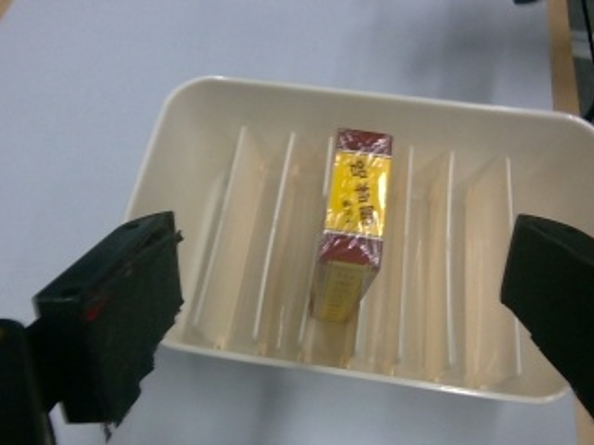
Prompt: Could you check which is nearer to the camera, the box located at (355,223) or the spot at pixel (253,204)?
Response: The box located at (355,223)

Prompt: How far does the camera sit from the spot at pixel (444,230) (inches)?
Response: Around 9.9 in

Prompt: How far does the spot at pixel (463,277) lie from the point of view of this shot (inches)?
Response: Around 10.5 in

